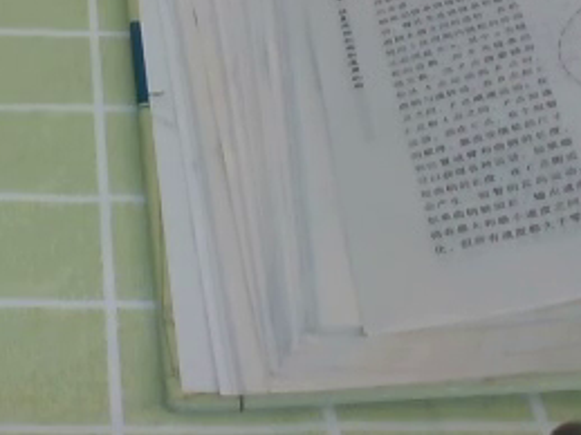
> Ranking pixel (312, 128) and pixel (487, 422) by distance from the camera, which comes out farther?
Pixel (312, 128).
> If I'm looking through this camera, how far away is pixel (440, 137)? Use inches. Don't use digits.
Fifteen inches.
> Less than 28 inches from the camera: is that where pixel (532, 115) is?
Yes.
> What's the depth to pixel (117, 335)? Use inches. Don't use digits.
Thirteen inches.
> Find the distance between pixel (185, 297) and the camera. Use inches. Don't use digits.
Fourteen inches.
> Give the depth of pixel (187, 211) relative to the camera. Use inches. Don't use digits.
Fifteen inches.
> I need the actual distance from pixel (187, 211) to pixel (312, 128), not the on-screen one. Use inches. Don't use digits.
Two inches.
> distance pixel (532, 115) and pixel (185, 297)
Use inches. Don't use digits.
Four inches.
